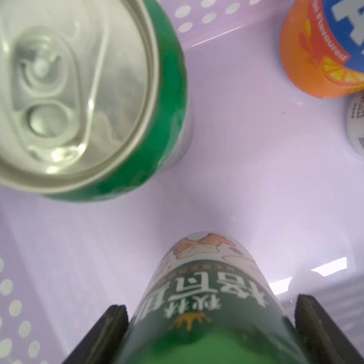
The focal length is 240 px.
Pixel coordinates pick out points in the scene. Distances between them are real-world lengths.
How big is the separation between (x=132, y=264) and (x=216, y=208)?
73 millimetres

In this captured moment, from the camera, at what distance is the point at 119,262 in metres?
0.181

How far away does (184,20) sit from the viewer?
129 millimetres

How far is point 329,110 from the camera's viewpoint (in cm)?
15.6

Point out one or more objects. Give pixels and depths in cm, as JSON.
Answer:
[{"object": "silver-topped green can", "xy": [50, 74], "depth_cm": 5.5}, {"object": "upright dark green can", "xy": [207, 292], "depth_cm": 7.2}]

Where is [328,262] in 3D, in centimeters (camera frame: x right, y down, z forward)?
(10.7, 5.5, 17.0)

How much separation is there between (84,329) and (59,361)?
0.025 meters

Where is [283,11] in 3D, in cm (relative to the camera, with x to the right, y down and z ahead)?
(6.6, -10.3, 14.8)

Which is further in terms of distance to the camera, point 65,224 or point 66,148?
point 65,224

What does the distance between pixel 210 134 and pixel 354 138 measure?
0.094m

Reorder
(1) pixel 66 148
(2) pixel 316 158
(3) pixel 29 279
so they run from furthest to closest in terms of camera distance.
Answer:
(3) pixel 29 279
(2) pixel 316 158
(1) pixel 66 148

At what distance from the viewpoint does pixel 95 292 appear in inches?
7.28

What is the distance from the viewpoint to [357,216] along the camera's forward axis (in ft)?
0.537

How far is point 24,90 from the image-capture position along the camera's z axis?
56 mm

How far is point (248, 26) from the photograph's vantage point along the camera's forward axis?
5.98 inches

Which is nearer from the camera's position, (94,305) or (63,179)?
(63,179)

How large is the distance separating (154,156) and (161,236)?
0.120 metres

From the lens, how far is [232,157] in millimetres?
165
